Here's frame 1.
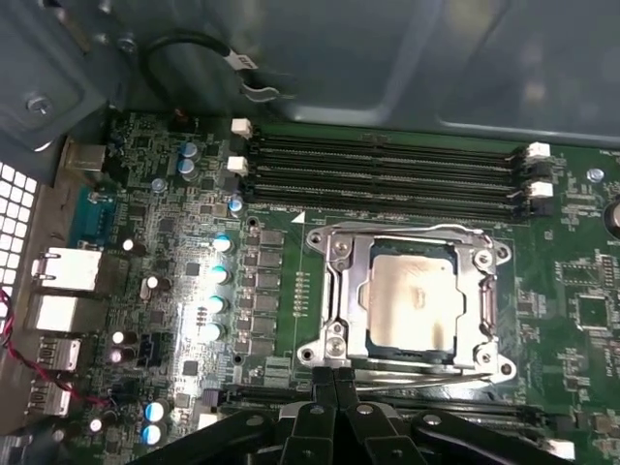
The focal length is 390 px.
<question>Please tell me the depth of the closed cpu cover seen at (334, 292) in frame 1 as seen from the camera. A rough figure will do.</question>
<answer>Estimated at 18 centimeters.</answer>
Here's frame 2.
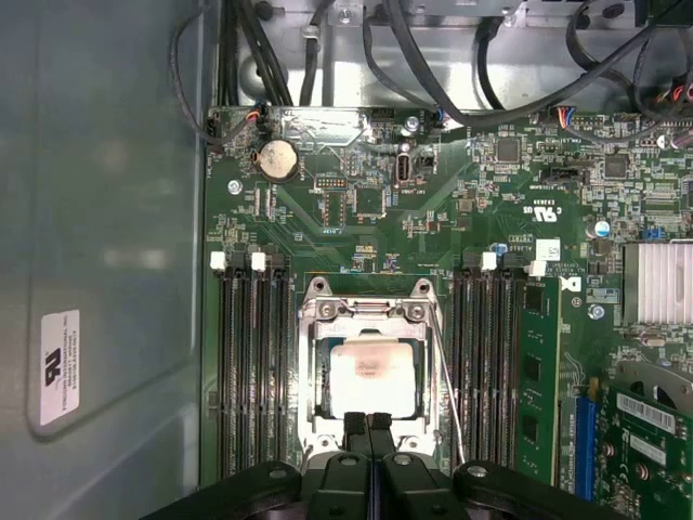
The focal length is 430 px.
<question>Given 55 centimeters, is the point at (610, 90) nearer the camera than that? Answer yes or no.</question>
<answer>yes</answer>
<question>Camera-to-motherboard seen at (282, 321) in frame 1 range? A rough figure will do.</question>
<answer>Around 18 centimeters.</answer>
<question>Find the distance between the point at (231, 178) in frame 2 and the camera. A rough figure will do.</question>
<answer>Approximately 23 centimeters.</answer>
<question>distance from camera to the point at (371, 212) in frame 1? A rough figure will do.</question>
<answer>The camera is 19 centimeters from the point at (371, 212) in frame 1.</answer>
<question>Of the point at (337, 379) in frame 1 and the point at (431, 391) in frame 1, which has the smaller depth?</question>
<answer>It's the point at (337, 379) in frame 1.</answer>
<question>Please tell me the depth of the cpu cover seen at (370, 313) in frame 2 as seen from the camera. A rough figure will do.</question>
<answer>Roughly 22 centimeters.</answer>
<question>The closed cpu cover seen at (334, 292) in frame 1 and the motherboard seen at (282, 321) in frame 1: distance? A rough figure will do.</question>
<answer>I'd say 3 centimeters.</answer>
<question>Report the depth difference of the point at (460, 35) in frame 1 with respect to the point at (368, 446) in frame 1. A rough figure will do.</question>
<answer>Estimated 5 centimeters.</answer>
